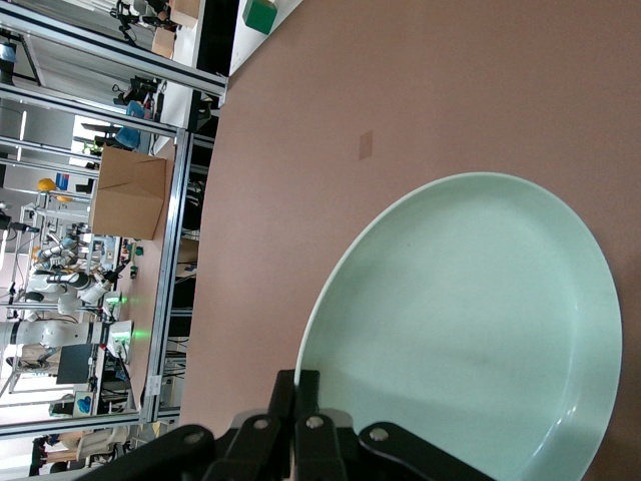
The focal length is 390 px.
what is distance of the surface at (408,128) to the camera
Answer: That's 367 mm.
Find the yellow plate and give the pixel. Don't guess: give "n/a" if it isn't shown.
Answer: n/a
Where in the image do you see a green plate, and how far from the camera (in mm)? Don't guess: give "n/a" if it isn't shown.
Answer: (472,331), 170 mm
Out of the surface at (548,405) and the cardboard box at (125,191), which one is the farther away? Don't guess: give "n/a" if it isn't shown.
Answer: the cardboard box at (125,191)
